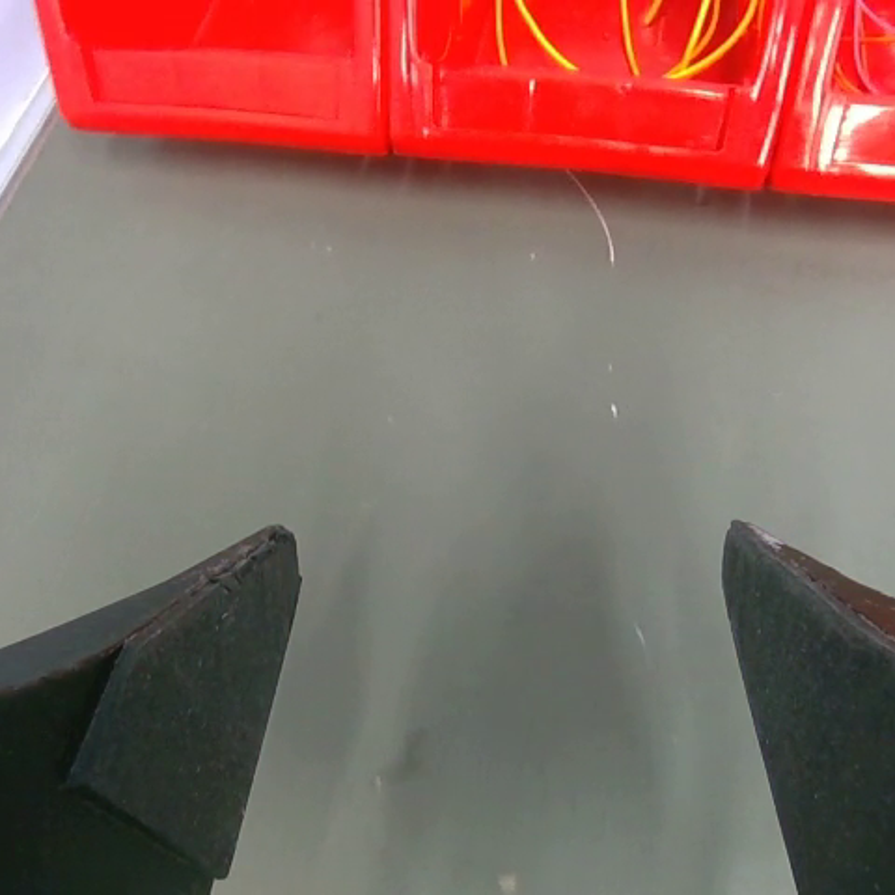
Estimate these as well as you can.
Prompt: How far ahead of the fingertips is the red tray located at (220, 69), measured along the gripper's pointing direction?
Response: 16.9 centimeters.

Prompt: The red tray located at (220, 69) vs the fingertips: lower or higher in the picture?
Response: Higher.

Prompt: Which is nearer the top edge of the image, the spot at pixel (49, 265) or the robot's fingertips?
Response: The spot at pixel (49, 265).

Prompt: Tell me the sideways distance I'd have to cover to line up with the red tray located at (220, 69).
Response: 9.6 centimeters to the left.

